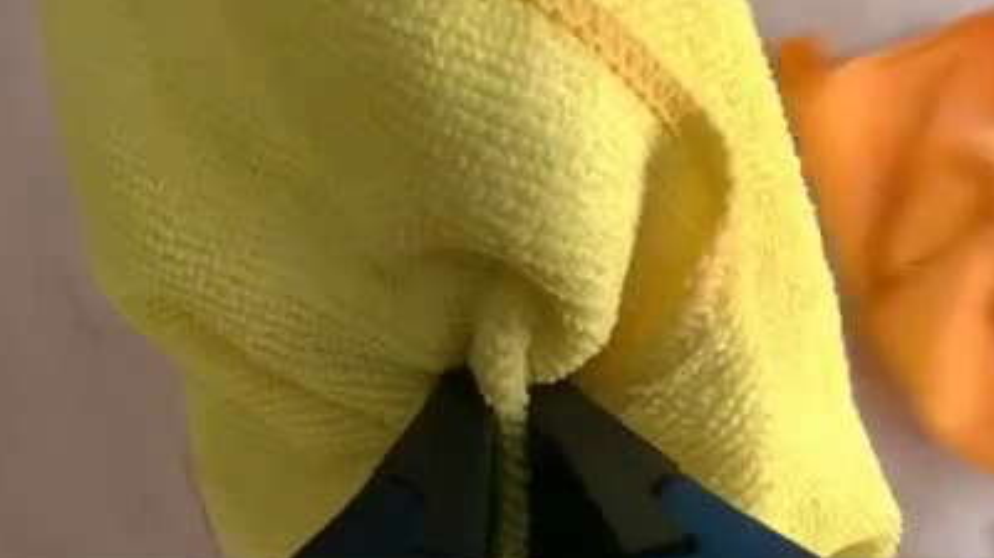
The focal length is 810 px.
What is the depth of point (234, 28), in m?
0.087
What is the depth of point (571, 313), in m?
0.089
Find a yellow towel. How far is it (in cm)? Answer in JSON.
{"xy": [373, 142], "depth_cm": 8.5}
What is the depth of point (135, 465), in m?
0.216
